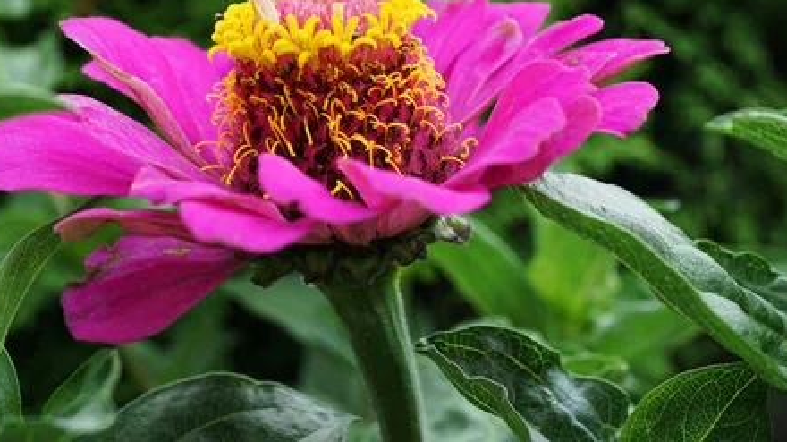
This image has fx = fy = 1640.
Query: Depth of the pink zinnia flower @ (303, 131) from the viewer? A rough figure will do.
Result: 7 inches.
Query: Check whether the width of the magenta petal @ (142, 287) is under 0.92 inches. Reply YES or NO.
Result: YES.
